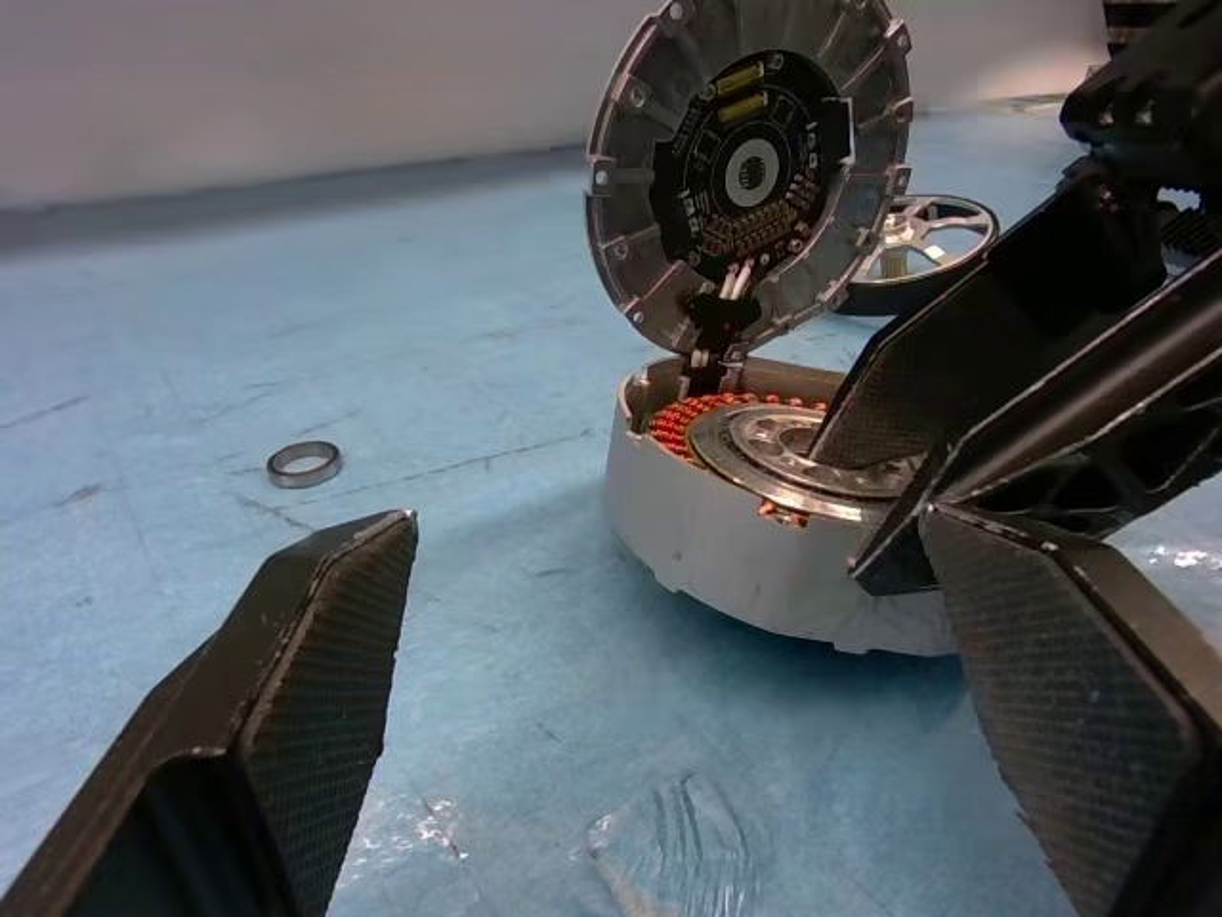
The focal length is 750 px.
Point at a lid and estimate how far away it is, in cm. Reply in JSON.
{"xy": [749, 142], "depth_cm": 17.1}
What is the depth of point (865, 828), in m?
0.126
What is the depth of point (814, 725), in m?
0.143
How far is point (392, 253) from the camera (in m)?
0.408
